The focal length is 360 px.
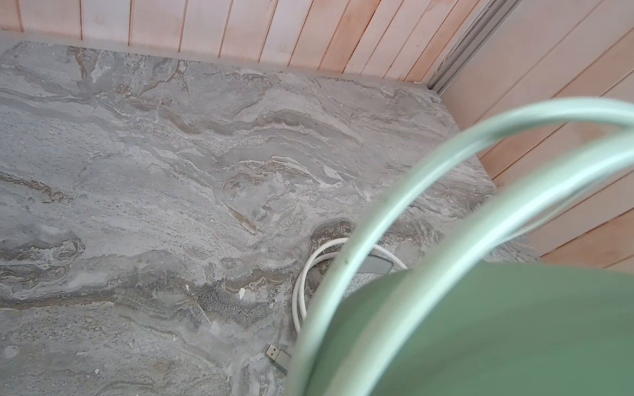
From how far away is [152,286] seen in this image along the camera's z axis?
37.3 cm

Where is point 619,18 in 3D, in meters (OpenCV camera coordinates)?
(0.517, -0.287, 0.686)

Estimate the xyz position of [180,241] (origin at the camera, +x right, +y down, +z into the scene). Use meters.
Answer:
(-0.161, 0.049, 0.414)

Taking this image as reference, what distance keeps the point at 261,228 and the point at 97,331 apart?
0.706ft

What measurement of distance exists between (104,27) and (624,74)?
0.861 metres

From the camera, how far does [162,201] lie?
43.1 cm

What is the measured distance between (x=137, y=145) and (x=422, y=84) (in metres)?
0.715

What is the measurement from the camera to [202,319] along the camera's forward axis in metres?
0.379

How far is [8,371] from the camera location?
28.3cm

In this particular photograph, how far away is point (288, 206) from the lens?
517 mm

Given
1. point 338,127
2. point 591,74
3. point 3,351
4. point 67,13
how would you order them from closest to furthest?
point 3,351, point 67,13, point 338,127, point 591,74

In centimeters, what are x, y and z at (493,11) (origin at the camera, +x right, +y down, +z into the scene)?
(37.1, -36.7, 83.0)

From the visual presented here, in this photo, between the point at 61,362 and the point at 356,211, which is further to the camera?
the point at 356,211

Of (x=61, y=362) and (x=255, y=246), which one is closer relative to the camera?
(x=61, y=362)

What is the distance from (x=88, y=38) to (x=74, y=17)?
3.1 cm

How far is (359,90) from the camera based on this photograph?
76.6 centimetres

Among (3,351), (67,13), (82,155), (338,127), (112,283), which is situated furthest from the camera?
(338,127)

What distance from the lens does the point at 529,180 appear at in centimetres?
6.5

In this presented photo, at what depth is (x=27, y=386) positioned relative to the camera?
284mm

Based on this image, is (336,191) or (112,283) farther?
(336,191)

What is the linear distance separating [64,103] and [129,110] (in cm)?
7.2

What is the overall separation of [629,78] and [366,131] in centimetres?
45.2

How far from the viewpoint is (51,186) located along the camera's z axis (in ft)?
1.248
